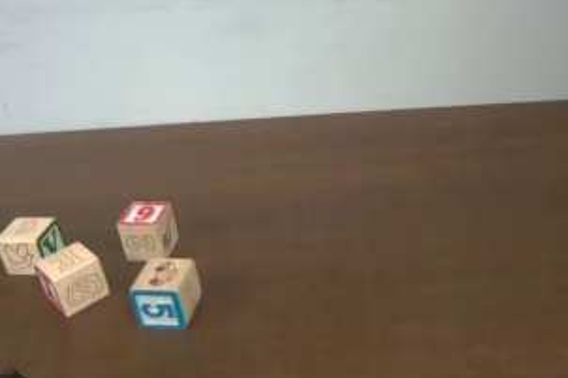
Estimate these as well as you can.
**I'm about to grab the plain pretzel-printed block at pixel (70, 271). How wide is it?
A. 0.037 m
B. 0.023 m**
A

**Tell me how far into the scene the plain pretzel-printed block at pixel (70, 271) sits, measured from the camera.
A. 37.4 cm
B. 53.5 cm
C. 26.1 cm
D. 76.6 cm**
A

